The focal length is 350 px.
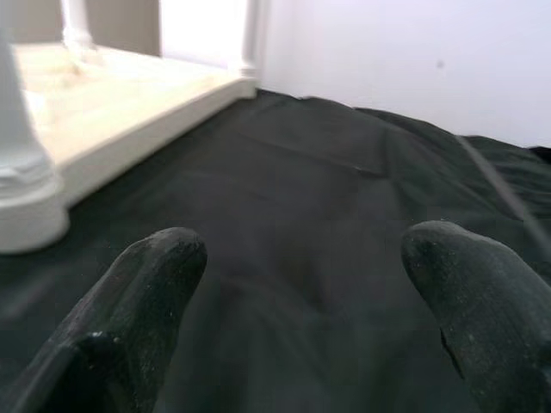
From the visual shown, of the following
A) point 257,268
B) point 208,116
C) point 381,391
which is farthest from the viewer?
point 208,116

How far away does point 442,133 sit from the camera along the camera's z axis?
0.502 m

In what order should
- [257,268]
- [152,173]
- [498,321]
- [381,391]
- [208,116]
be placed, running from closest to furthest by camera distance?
[498,321], [381,391], [257,268], [152,173], [208,116]

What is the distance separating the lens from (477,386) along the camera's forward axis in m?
0.069

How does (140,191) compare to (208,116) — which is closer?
(140,191)

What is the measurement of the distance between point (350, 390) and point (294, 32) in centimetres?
55.4

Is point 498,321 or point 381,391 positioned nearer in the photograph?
point 498,321

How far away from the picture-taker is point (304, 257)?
23.1 centimetres

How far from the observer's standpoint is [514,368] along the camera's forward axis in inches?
2.43

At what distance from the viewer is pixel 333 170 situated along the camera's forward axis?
1.151 ft

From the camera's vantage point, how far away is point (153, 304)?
0.232 ft

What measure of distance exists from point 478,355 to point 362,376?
0.105m

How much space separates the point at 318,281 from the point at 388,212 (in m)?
0.116

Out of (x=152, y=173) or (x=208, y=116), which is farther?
(x=208, y=116)

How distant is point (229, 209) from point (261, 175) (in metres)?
0.067

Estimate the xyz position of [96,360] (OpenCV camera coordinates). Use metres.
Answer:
(-0.030, 0.026, 0.058)

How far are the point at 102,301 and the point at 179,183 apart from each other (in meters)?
0.239

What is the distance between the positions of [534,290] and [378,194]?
0.861 feet

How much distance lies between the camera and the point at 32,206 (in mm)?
184

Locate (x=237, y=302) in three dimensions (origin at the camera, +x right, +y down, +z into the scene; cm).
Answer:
(-2.1, 5.4, 18.8)

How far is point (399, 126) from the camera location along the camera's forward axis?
1.686 ft

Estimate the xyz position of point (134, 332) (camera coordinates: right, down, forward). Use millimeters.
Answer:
(-26, 24, 63)

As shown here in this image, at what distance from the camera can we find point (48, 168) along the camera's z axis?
0.193 metres
